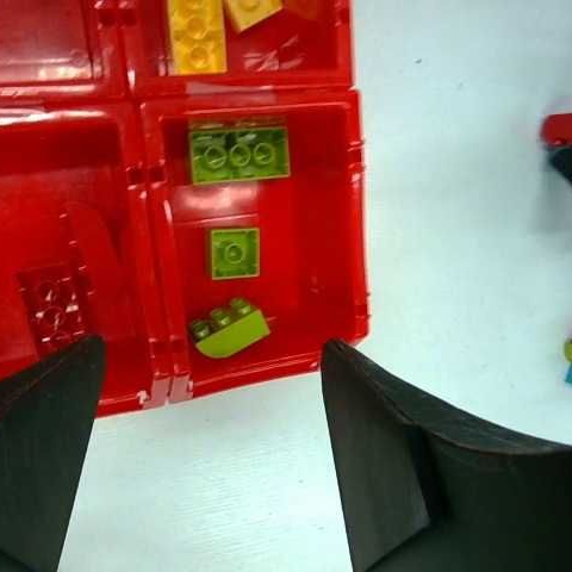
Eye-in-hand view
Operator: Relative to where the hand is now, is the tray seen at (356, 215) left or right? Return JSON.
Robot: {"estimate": "right"}
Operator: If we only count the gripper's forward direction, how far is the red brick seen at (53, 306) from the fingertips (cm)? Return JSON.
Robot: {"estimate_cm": 8.7}
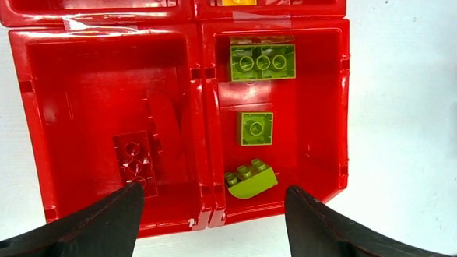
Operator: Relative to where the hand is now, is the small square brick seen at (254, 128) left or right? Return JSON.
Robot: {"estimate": "right"}
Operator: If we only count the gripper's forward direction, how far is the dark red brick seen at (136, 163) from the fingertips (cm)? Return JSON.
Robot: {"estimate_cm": 9.3}
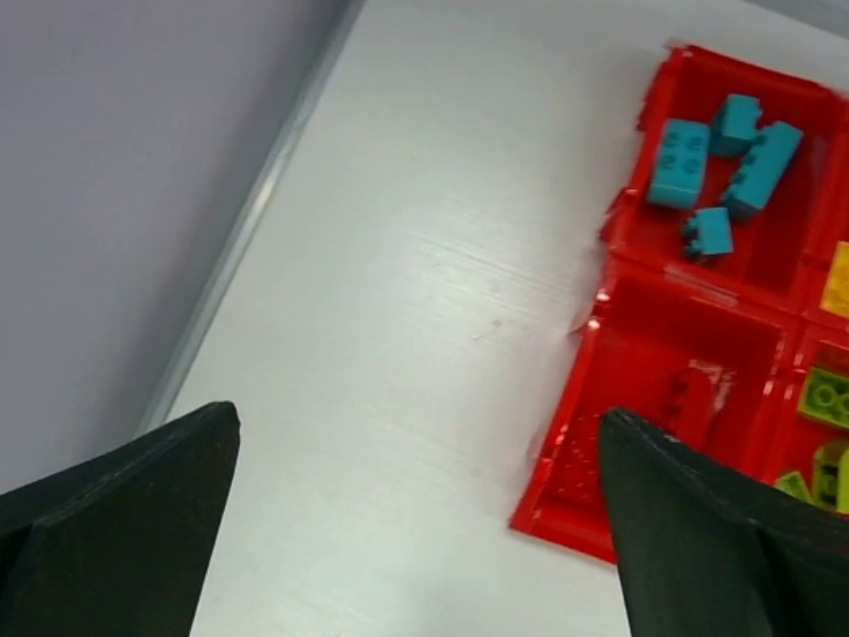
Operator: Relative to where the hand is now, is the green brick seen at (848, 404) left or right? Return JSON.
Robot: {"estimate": "right"}
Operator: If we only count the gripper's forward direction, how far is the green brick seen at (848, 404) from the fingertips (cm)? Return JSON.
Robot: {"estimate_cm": 15.6}
